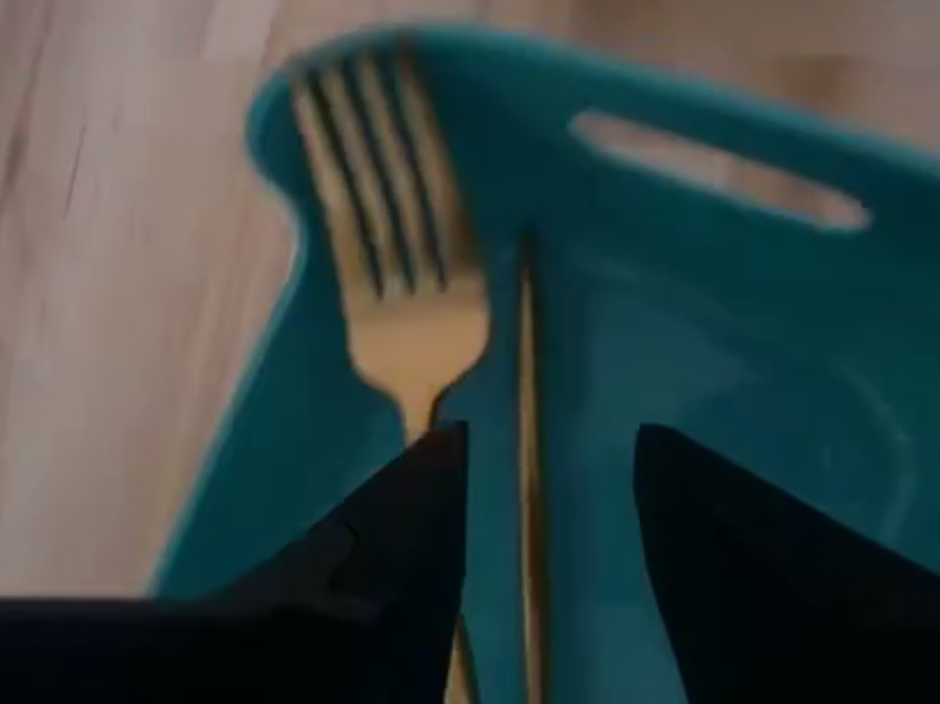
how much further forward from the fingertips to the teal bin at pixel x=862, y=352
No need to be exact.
That'd be 5 centimeters.
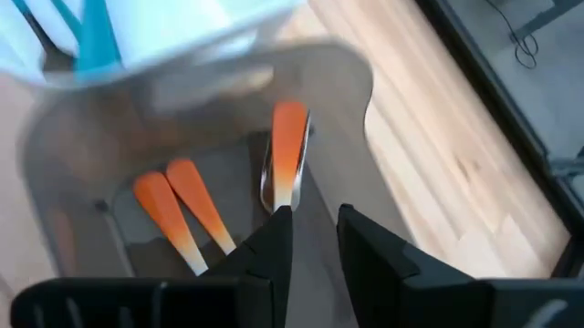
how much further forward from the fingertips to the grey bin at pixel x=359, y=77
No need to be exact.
That'd be 17 centimeters.
